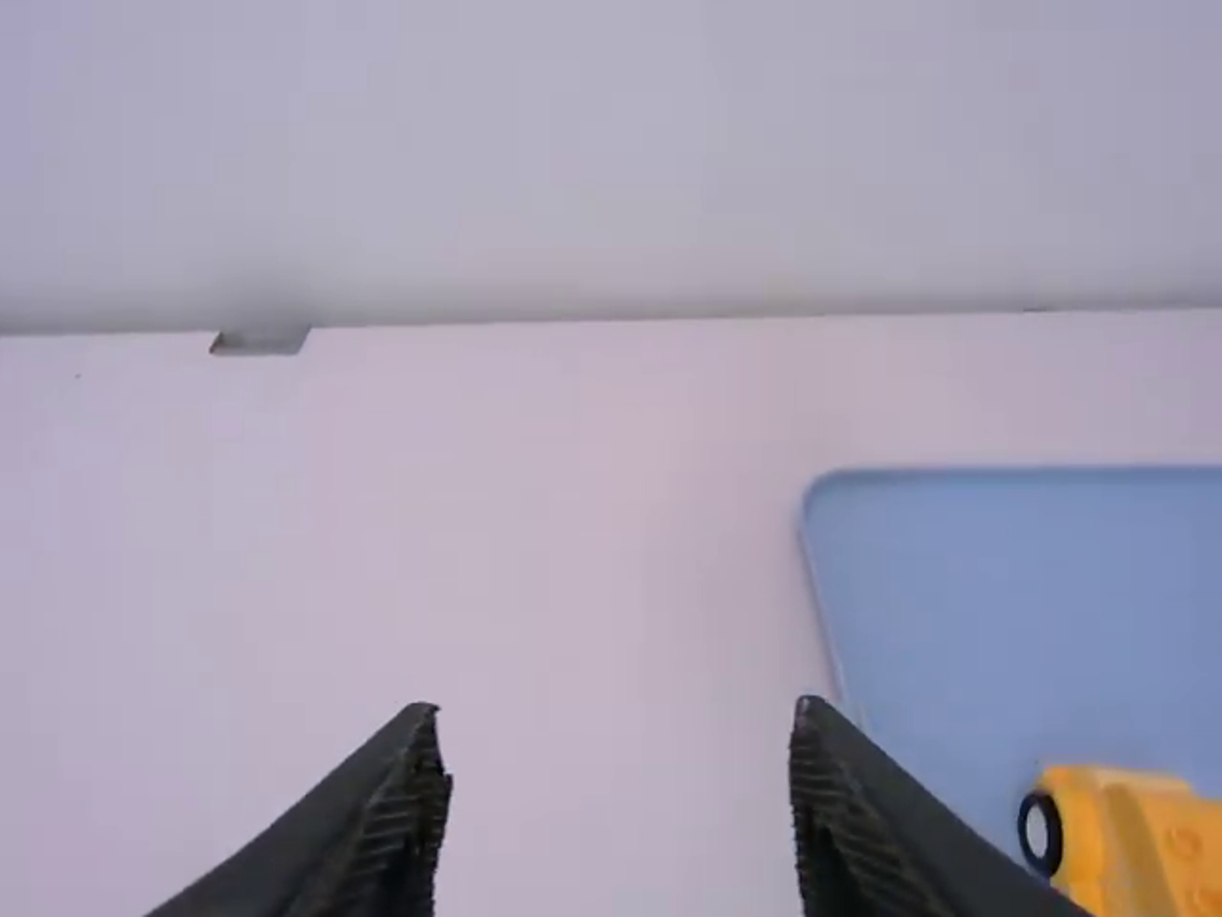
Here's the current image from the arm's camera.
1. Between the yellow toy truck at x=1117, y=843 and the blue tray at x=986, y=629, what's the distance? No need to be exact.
114 millimetres
